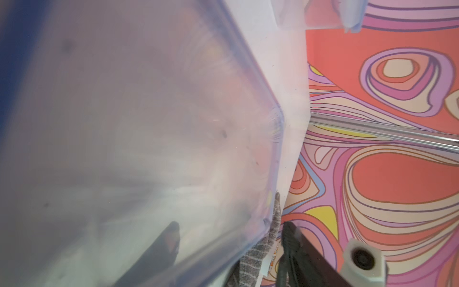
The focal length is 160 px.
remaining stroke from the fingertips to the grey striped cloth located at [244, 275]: 73 mm
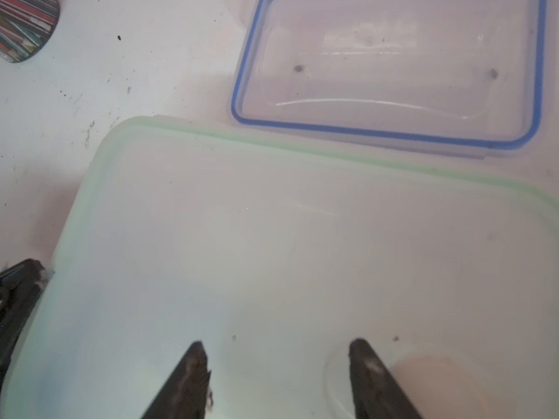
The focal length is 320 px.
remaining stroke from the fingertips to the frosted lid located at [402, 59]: 146 mm
